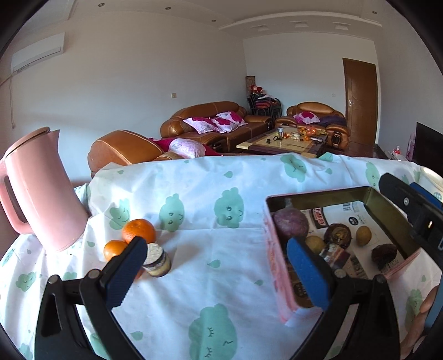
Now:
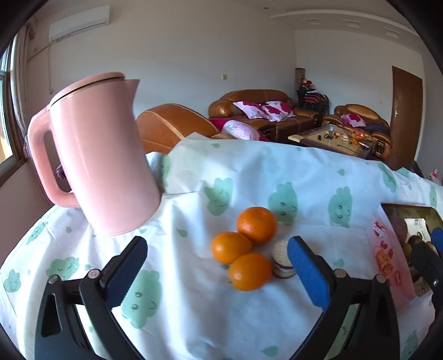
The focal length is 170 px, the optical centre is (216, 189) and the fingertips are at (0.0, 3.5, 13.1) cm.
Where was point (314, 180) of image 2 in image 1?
[200, 188]
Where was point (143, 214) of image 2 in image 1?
[74, 233]
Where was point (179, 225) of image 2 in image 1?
[89, 239]
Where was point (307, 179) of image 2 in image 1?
[193, 188]
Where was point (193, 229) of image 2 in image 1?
[99, 241]
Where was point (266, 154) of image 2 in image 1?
[158, 173]
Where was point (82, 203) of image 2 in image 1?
[35, 230]
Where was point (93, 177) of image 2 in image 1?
[38, 210]
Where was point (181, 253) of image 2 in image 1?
[87, 258]
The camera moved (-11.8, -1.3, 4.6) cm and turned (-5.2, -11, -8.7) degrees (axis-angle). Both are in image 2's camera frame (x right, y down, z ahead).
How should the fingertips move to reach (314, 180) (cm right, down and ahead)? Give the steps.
Match in image 1: (200, 188)
Lens distortion: too large to triangulate
Depth by eye ≈ 21.9 cm
Right of the camera ≈ 14.4 cm
Down from the camera ≈ -1.3 cm
Offset = (right, down, depth) - fingertips = (14.4, -1.3, 21.9) - (0.0, 3.5, 13.1) = (14.4, -4.8, 8.8) cm
Between the fingers? no
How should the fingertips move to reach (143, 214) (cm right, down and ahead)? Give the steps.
Match in image 1: (74, 233)
Lens distortion: too large to triangulate
Depth by eye ≈ 22.8 cm
Right of the camera ≈ -10.6 cm
Down from the camera ≈ 3.6 cm
Offset = (right, down, depth) - fingertips = (-10.6, 3.6, 22.8) - (0.0, 3.5, 13.1) = (-10.6, 0.1, 9.7) cm
Between the fingers? no
